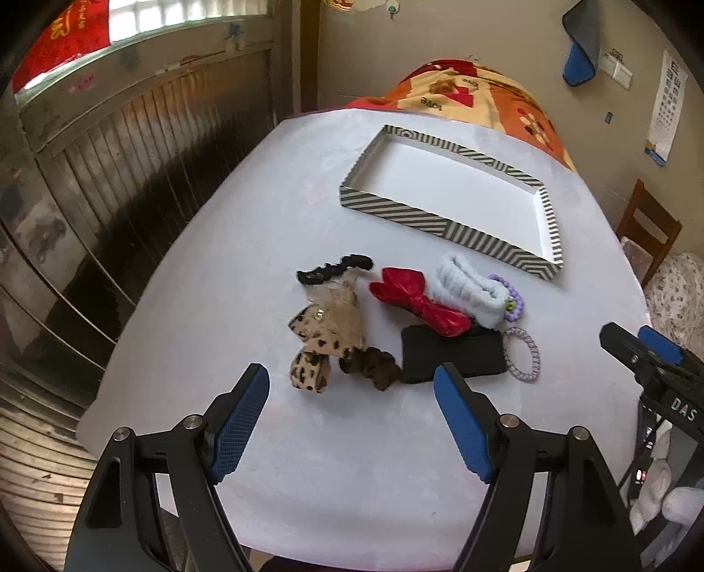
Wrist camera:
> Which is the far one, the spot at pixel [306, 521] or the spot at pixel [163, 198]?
The spot at pixel [163, 198].
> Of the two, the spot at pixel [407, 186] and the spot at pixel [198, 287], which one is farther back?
The spot at pixel [407, 186].
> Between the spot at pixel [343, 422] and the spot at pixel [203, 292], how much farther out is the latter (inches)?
Around 2.3 inches.
